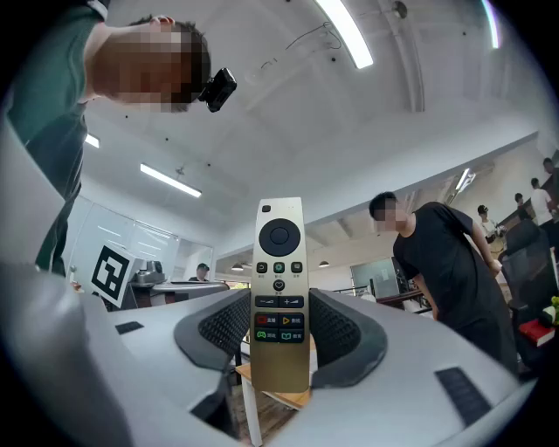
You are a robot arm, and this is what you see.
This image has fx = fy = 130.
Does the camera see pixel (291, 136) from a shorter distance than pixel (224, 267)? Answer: Yes
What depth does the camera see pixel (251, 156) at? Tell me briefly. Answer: Roughly 8.6 feet from the viewpoint.
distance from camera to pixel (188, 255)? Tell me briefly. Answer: It's about 9.5 feet away.
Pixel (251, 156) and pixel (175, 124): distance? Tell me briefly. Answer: They're about 5.5 feet apart.
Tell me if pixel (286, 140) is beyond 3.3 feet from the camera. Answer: Yes
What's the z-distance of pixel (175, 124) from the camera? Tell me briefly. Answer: 5.7 feet or so.
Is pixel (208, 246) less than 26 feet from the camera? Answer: Yes
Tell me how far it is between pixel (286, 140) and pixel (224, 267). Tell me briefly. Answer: The distance is about 20.2 feet.
